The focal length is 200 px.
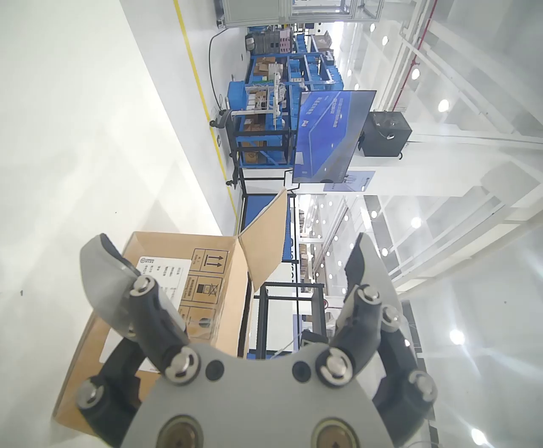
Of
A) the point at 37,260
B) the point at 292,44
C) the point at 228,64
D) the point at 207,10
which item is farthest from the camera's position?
the point at 292,44

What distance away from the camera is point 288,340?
9.977ft

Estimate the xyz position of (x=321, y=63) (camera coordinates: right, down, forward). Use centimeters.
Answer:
(140.3, -368.3, 439.1)

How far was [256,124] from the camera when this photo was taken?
337.5 cm

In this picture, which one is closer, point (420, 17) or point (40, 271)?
point (40, 271)

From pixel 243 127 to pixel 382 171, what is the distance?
100.12 inches

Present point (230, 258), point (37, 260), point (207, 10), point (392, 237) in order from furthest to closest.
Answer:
point (392, 237)
point (207, 10)
point (230, 258)
point (37, 260)

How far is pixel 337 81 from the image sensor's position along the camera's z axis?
156.41 inches

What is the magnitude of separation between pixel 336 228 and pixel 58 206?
7.26 m

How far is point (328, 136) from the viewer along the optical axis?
100.80 inches

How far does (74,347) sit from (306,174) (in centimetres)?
322.5

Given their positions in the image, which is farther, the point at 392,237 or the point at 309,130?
the point at 392,237

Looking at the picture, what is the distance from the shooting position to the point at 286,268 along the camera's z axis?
347.1 centimetres

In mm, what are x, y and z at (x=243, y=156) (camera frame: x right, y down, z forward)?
(-266, -1204, 3437)

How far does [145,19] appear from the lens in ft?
3.76

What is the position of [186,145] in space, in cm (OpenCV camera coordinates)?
(-65.3, -74.3, 181.0)

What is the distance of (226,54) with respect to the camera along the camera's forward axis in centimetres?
286.2

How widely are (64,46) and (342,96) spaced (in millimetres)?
2586

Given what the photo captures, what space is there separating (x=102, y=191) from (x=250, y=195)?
404.9 cm

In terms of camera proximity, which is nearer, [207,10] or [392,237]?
[207,10]

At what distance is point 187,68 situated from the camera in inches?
68.40

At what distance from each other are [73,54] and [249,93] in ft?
12.76

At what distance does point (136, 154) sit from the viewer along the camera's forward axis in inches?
11.73
